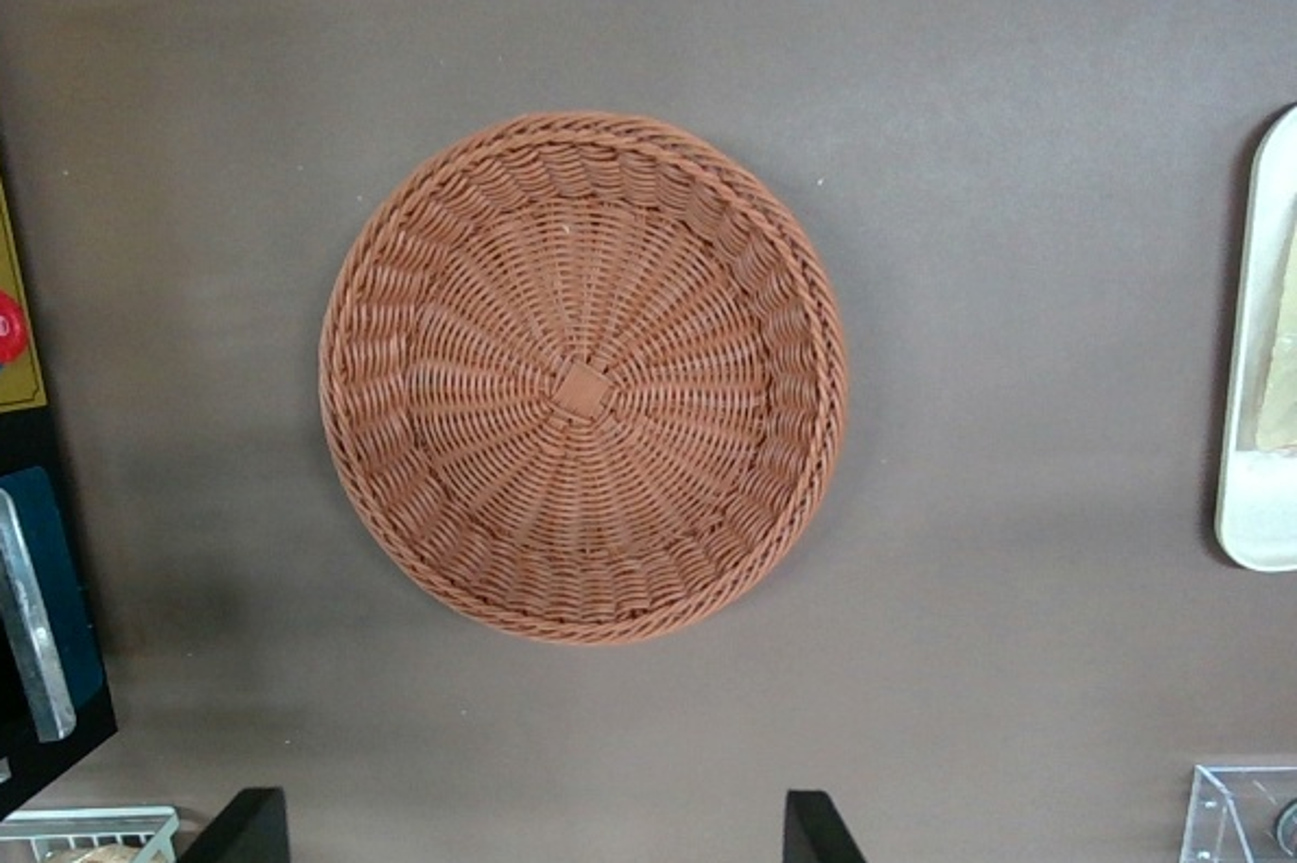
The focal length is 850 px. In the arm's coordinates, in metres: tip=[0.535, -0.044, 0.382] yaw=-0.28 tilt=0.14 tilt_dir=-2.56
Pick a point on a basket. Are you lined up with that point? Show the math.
Basket: at (583, 367)
Spot straight below the gripper: (637, 454)
Offset right in the picture ≈ -0.032 m
Offset up in the picture ≈ 0.053 m
Picture right, in the arm's axes = (cos(yaw), sin(yaw)) = (cos(-0.28), sin(-0.28)) = (0.961, -0.276)
Picture up, in the arm's axes = (-sin(yaw), cos(yaw)) = (0.276, 0.961)
Move = offset right × picture right + offset up × picture up = -0.032 × (0.961, -0.276) + 0.053 × (0.276, 0.961) = (-0.016, 0.060) m
Goal = tip + move = (0.535, -0.044) + (-0.016, 0.060) = (0.519, 0.016) m
Length of the move = √((-0.016)² + 0.060²) = 0.062 m
Lined up (within 0.02 m)? 0.062 ≥ 0.02, so no
